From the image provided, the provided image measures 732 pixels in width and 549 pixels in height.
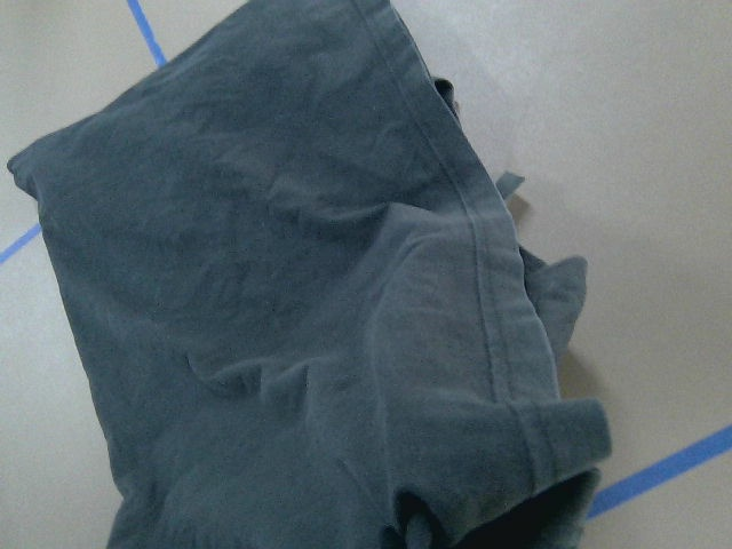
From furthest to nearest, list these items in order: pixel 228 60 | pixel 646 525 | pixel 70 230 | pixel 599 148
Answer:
pixel 70 230 → pixel 228 60 → pixel 599 148 → pixel 646 525

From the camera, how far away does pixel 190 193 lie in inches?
16.28

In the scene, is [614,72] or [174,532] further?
[174,532]

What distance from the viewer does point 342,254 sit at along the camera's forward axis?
356 millimetres

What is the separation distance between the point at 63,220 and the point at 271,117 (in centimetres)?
21.4

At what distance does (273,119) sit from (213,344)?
171 mm

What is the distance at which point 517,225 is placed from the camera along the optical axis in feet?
1.078

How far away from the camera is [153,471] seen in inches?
14.91

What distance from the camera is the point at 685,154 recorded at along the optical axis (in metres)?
0.302

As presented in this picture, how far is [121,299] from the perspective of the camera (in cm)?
42.0

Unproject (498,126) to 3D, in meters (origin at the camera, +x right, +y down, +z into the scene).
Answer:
(0.085, -0.096, 0.346)

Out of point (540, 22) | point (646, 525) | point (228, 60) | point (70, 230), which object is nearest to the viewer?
point (646, 525)

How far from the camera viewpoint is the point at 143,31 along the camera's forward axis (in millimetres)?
484

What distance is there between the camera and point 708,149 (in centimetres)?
29.8

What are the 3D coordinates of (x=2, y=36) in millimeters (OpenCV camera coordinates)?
(-390, -254, 562)

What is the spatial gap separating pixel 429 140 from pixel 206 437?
0.826 feet

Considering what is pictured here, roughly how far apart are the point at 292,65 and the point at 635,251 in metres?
0.271

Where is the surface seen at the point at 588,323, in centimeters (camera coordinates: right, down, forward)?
(12.7, 2.9, 30.3)

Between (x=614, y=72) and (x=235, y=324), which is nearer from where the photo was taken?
(x=614, y=72)

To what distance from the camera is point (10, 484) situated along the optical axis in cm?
43.7

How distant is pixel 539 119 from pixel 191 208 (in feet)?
0.856

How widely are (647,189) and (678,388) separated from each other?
11.3 centimetres

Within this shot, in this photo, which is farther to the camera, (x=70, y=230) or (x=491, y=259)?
(x=70, y=230)
